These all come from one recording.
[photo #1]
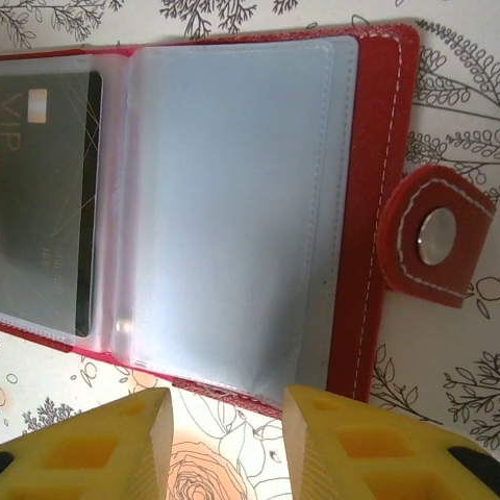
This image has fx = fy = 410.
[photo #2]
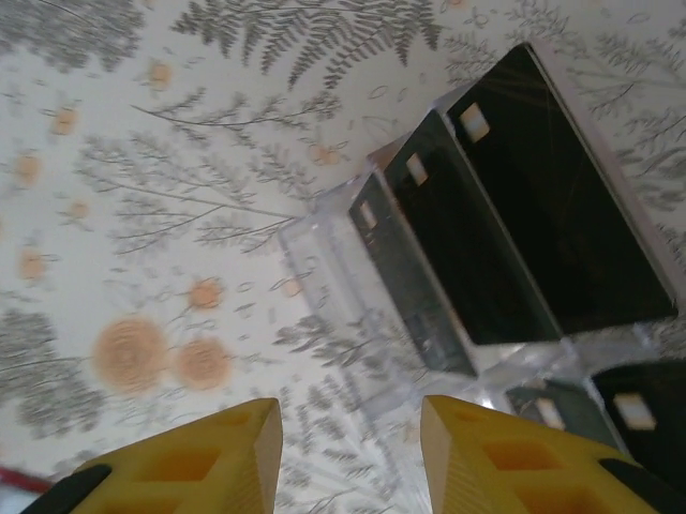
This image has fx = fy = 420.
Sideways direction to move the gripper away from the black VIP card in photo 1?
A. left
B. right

B

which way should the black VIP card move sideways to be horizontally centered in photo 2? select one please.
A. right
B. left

B

